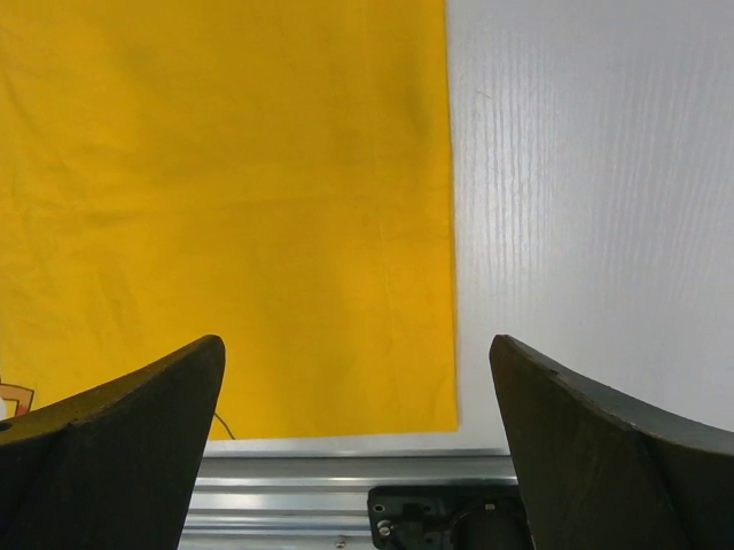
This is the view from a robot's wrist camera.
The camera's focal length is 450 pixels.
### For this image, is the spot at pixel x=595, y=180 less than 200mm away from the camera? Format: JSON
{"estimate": false}

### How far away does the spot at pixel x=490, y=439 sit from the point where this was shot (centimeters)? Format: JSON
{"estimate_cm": 34.7}

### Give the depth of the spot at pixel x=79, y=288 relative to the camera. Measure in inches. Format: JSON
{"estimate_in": 12.3}

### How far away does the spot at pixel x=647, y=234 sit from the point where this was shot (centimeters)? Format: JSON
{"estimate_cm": 26.8}

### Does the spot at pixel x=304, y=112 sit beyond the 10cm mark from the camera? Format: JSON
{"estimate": true}

